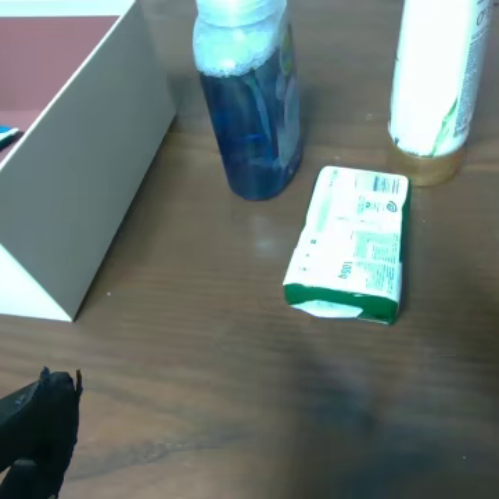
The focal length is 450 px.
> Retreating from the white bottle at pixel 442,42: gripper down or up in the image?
down
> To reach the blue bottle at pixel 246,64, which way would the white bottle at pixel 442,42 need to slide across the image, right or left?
left
